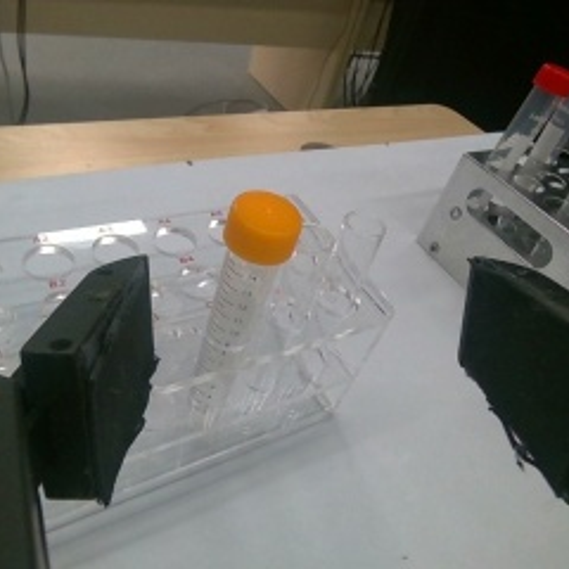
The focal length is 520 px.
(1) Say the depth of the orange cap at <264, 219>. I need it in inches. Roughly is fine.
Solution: Approx. 6 in.
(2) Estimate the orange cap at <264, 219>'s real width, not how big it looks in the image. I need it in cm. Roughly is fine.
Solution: Approx. 2 cm.
